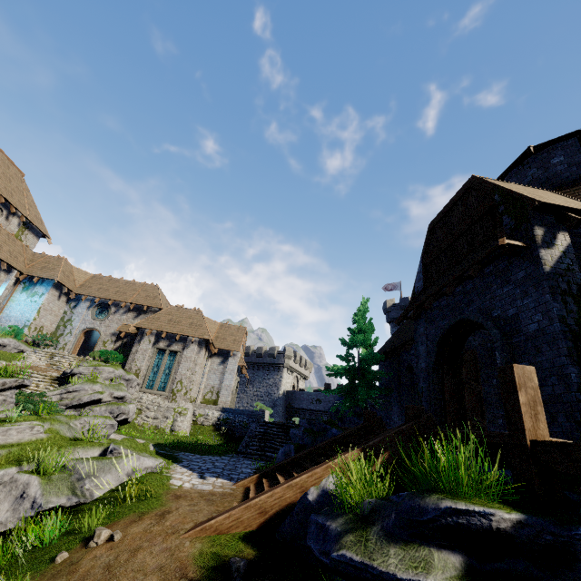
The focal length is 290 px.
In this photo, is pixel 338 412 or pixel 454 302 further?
pixel 338 412

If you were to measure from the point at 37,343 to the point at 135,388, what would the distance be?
1054cm

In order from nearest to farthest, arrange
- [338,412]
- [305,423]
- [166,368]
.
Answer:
[305,423] < [338,412] < [166,368]

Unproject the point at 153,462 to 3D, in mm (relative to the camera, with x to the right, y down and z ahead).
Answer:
(-4108, 5172, 8734)

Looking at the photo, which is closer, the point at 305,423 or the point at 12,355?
the point at 305,423

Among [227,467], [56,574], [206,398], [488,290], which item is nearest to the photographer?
[56,574]

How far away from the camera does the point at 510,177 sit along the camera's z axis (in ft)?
43.9

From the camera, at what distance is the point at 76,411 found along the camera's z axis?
16969 millimetres

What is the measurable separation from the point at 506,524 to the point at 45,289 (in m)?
34.4

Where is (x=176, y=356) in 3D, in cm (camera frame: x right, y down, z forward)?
(-1008, 582, 2570)

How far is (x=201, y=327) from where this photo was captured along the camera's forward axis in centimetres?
2720

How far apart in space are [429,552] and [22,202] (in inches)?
1598

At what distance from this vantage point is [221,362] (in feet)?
94.3

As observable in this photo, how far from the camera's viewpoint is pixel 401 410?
1900 cm

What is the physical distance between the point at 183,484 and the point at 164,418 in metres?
17.5

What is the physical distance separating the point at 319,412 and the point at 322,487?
4131 cm

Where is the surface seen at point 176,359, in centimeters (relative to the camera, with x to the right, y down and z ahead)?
(-996, 599, 2541)

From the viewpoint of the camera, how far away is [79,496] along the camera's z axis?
7.19 meters

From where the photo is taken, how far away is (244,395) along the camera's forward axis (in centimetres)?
4919

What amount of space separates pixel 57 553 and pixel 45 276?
2898cm

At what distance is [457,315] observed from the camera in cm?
988

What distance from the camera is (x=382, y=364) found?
23.4 meters

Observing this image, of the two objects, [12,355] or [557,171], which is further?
[12,355]
